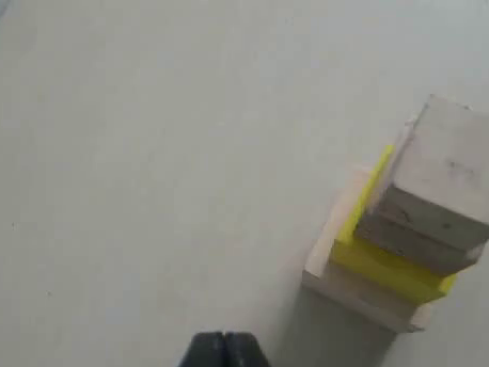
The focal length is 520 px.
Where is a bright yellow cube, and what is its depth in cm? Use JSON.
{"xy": [407, 277], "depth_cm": 27.0}
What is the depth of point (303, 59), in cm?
44.5
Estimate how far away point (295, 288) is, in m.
0.41
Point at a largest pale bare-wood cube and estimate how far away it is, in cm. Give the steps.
Location: (450, 187)
Endpoints: (430, 236), (476, 112)
Apparent span = √((476 − 430)² + (236 − 112)²) = 132 px
Physical span ≈ 5.0 cm
Depth = focal length × physical span ÷ apparent span = 520 × 5.0 ÷ 132 = 19.7 cm
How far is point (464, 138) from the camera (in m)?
0.19
